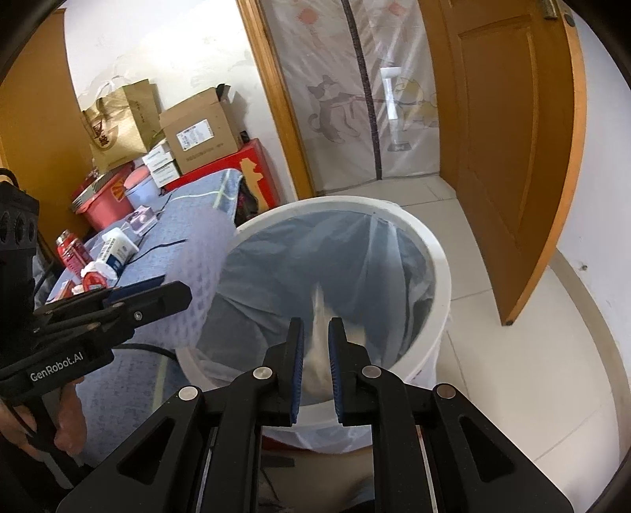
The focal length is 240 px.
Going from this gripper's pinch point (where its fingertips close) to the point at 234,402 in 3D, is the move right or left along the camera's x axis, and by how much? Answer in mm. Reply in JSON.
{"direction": "left", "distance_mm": 25}

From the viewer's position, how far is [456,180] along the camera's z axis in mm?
1067

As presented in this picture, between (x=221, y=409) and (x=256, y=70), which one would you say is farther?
(x=256, y=70)

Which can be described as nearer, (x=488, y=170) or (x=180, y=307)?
(x=180, y=307)

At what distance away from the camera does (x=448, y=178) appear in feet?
3.81

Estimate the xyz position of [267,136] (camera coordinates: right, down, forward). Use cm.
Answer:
(-18.7, -52.8, 88.1)

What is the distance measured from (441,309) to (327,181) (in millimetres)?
1305

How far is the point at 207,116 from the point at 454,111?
3.460 ft

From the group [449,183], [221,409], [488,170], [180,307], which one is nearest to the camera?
[221,409]

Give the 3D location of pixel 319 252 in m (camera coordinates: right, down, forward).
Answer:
(0.008, -0.016, 0.299)

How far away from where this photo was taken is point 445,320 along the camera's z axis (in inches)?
5.22

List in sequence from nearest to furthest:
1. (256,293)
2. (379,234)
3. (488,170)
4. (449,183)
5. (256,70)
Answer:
(379,234)
(256,293)
(488,170)
(256,70)
(449,183)

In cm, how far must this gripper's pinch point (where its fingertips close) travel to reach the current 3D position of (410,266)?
13.4

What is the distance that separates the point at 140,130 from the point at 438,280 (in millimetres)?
992

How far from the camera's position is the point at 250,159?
0.80 metres

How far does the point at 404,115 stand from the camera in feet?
3.44

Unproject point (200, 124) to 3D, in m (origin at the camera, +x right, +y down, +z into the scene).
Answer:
(-0.391, -0.488, 0.673)

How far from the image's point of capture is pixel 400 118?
3.476 ft

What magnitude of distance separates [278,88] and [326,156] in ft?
1.76

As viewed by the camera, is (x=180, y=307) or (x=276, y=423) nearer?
(x=276, y=423)

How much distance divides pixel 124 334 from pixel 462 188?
49.18 inches

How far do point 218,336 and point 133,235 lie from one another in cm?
34.6

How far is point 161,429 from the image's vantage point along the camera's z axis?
0.05 metres

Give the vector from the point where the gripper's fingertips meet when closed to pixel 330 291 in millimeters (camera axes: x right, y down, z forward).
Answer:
(21, -4, 180)

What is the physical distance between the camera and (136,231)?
35.7 cm

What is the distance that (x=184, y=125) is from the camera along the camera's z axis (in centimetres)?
65.8

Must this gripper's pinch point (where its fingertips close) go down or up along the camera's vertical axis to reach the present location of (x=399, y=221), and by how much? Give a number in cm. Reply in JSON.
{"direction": "up", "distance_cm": 7.9}
